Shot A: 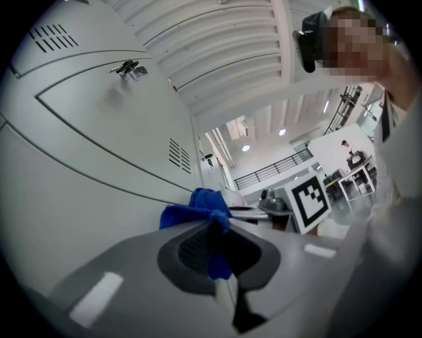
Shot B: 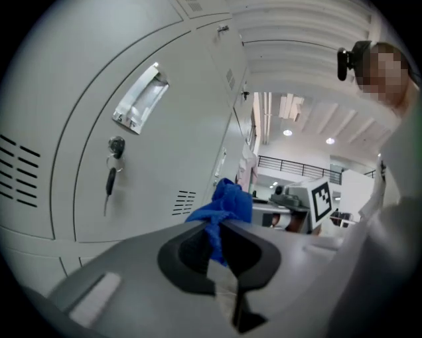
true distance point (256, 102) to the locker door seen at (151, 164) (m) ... 4.83
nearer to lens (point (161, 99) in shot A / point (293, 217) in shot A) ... point (293, 217) in shot A
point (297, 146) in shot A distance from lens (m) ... 5.11
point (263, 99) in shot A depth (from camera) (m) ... 1.21
